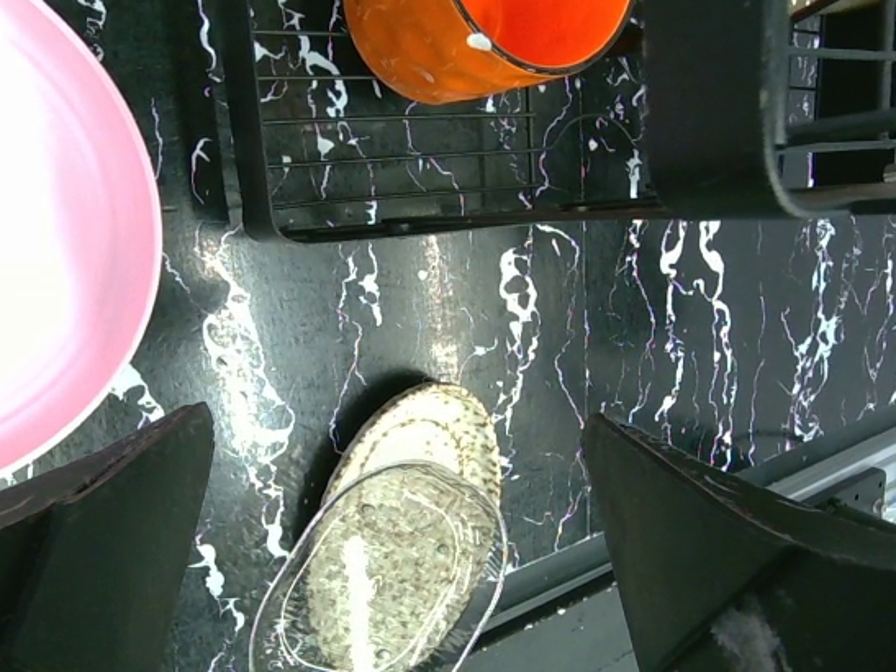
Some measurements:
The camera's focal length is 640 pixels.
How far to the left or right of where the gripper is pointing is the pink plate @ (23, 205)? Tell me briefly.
I'd say 147 millimetres left.

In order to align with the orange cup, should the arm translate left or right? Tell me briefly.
Right, judging by the image.

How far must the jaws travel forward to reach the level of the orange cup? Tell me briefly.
I'd say 134 millimetres.

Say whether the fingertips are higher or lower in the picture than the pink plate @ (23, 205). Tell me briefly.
The fingertips are lower in the picture.

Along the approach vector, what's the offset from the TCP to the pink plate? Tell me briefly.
Close to 114 millimetres.

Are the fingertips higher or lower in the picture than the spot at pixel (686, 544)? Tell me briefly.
The fingertips are higher in the picture.

